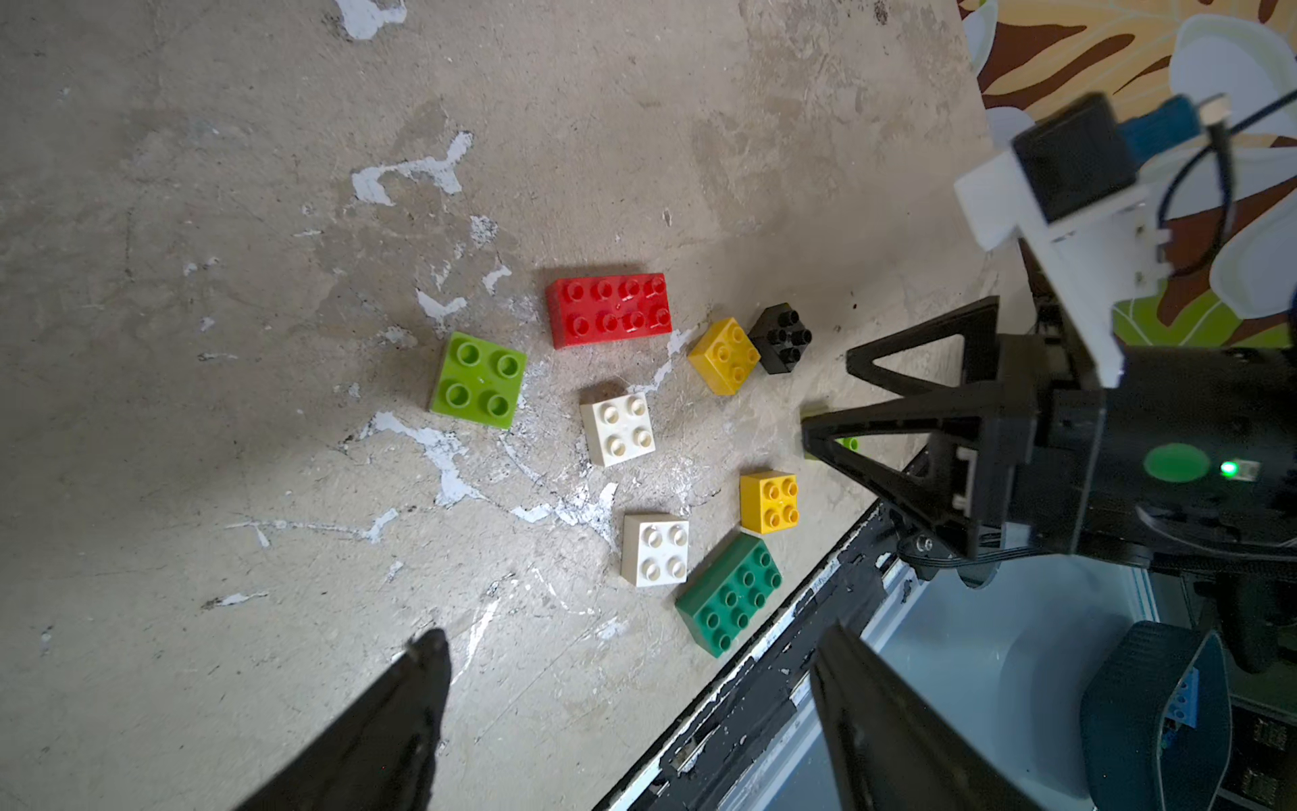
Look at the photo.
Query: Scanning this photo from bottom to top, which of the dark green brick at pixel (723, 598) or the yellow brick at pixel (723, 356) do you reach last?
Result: the yellow brick
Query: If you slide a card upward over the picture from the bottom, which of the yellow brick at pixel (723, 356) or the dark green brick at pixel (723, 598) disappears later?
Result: the yellow brick
